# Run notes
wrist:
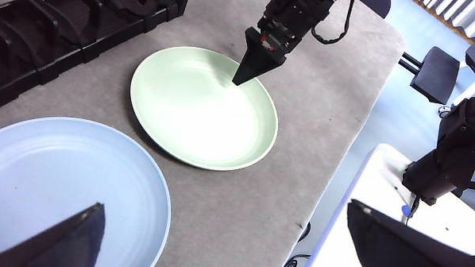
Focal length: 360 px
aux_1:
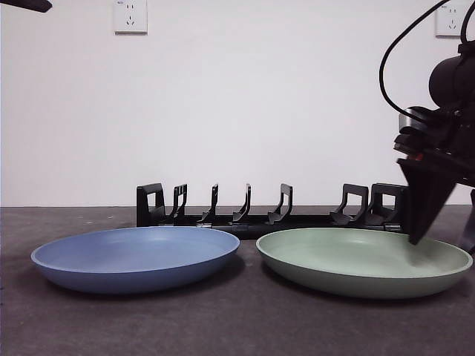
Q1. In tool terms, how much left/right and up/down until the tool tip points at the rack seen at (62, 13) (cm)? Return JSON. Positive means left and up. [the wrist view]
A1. {"left_cm": 21.6, "up_cm": 6.2}

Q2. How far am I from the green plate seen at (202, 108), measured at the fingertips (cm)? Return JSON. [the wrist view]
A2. {"value_cm": 36.3}

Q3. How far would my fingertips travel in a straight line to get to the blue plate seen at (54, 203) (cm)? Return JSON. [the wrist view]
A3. {"value_cm": 27.7}

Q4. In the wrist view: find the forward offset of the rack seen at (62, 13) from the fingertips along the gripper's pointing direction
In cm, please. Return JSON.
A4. {"value_cm": 38.9}

